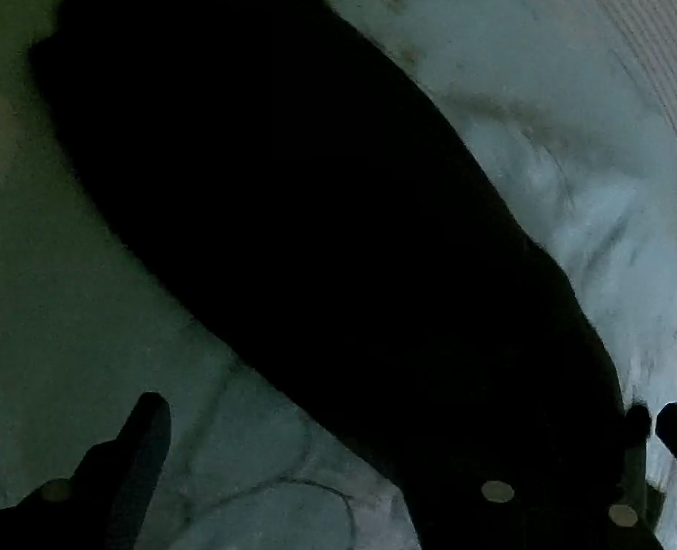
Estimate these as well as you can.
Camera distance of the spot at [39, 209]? Roughly 14.0 cm.
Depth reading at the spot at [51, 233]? Roughly 14.1 cm.
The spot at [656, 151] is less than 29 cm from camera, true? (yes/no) No.
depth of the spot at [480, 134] Roughly 27.4 cm.
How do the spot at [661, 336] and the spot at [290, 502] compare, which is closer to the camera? The spot at [290, 502].
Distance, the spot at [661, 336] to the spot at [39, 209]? Roughly 52.0 cm.
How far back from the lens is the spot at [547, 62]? Roughly 33.2 cm.
